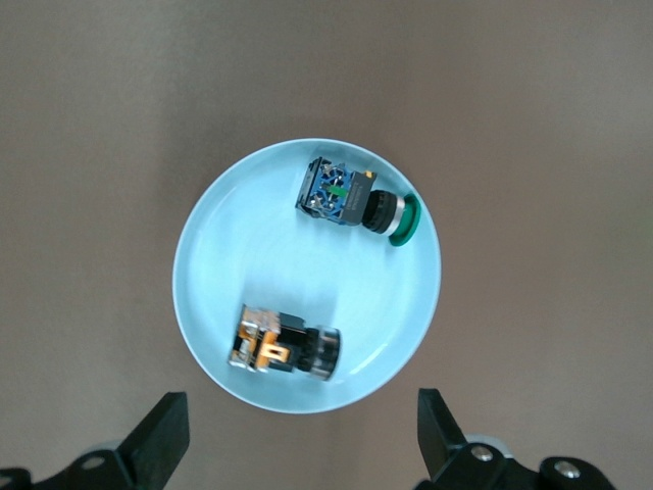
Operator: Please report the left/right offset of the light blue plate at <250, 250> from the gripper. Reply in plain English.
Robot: Roughly 4.3cm to the left for the light blue plate at <250, 250>.
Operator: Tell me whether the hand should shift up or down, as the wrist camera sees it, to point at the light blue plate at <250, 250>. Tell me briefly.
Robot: Up from the camera's view.
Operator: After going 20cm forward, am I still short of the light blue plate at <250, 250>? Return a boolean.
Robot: false
